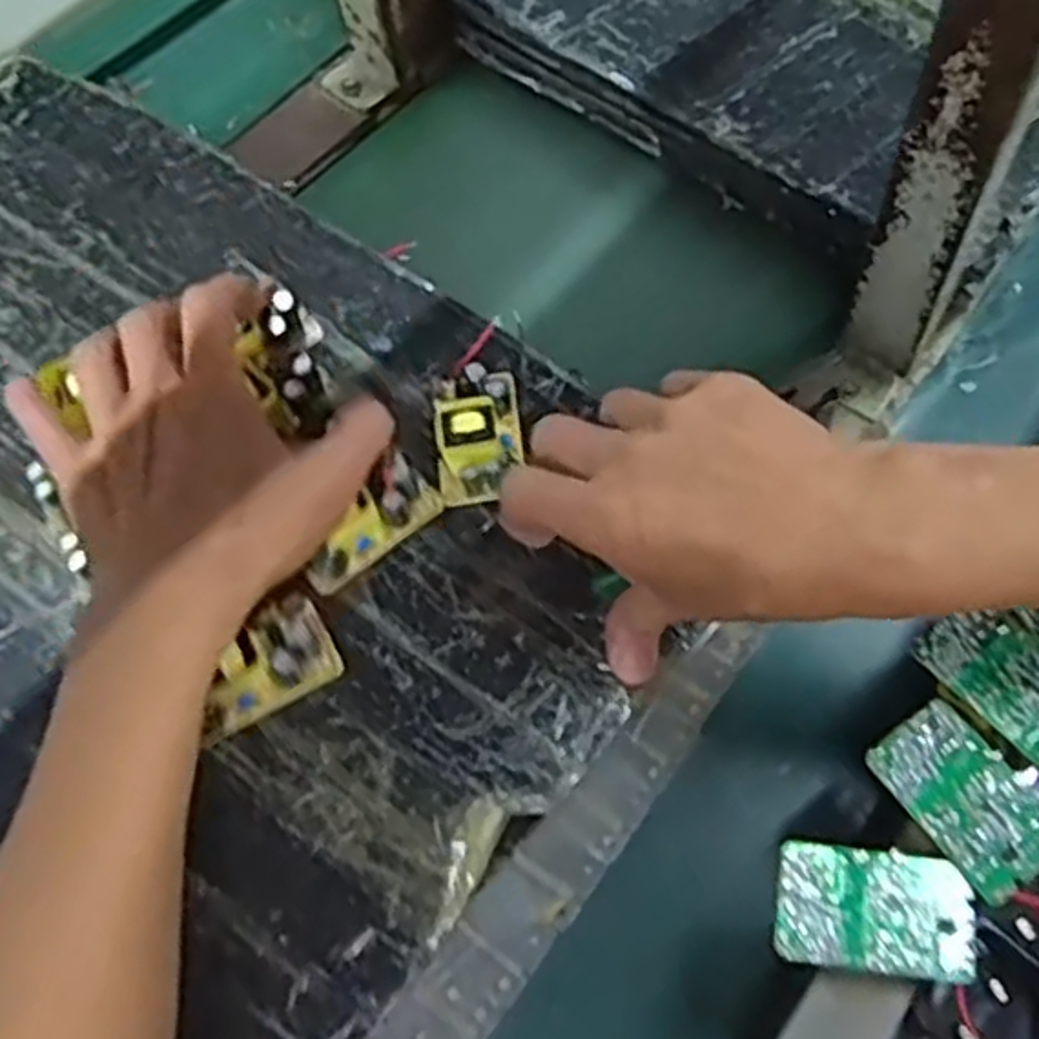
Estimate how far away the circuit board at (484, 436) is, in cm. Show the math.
Opposite edges: (471, 363), (485, 503)
Actual size ≈ 6.2 cm
Size in the image = √((485 - 471)² + (503 - 363)²) = 141 px
Focal length ≈ 1070 px
Distance = focal length · actual size / size in the image = 1070 · 6.2 / 141 = 47.0 cm
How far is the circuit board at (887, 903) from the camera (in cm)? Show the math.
Opposite edges: (775, 900), (976, 923)
Actual size ≈ 6.7 cm
Size in the image = √((976 - 775)² + (923 - 900)²) = 202 px
Distance = focal length · actual size / size in the image = 1070 · 6.7 / 202 = 35.5 cm
